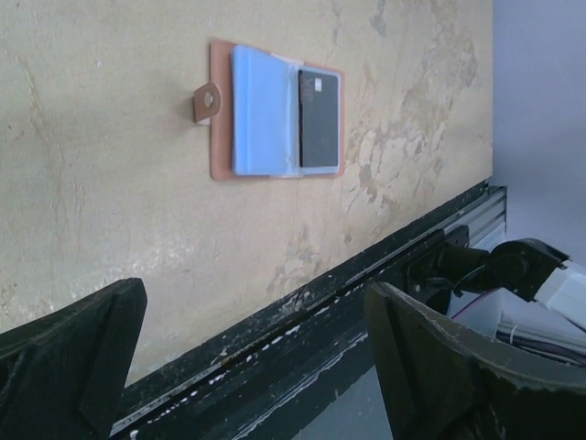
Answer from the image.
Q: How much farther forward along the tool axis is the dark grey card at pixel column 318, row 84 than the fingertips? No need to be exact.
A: Approx. 10 in.
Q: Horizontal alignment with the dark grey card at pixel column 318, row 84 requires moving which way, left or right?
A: Right.
